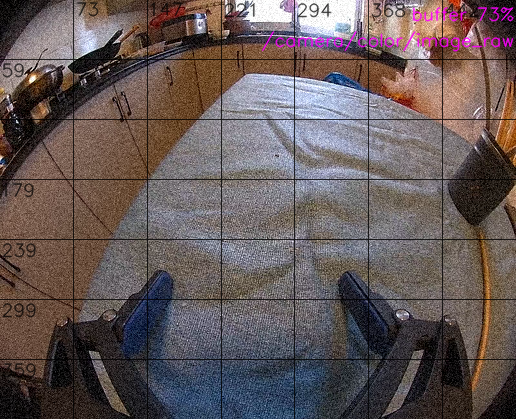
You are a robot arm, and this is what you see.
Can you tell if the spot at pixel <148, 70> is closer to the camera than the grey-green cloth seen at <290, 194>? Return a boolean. False
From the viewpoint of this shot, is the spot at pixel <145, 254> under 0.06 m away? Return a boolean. False
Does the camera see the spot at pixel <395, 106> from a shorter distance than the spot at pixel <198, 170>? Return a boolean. False
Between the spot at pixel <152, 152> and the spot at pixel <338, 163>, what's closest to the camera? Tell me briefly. The spot at pixel <338, 163>, it seems.
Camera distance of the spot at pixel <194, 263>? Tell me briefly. Depth: 0.114 m.
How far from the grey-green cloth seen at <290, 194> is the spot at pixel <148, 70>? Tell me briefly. Somewhere around 1.032 m.
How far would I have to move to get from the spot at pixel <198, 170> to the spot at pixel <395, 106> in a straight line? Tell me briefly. About 0.431 m apart.
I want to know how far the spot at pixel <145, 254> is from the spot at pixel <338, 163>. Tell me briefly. Straight line: 0.178 m.
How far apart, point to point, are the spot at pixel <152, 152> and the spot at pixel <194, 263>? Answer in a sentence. My estimate is 1.026 m.
